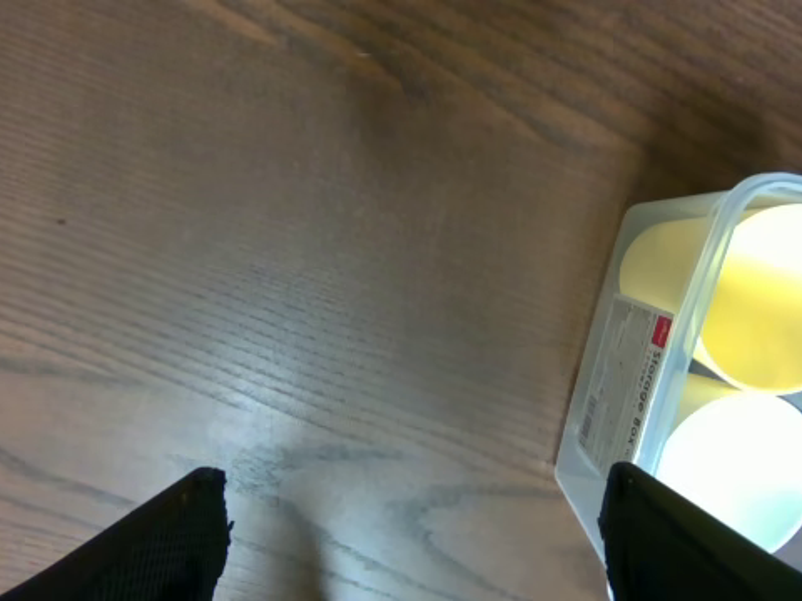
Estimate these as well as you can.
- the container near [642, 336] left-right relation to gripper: Right
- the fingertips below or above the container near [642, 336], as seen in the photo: Below
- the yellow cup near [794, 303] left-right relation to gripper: Right
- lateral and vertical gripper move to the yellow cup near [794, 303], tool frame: Right 170 mm; down 31 mm
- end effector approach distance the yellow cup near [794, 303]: 139 mm
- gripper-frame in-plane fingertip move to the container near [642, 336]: Right 103 mm; down 43 mm
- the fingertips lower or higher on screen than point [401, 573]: Higher
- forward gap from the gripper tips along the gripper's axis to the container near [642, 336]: 131 mm
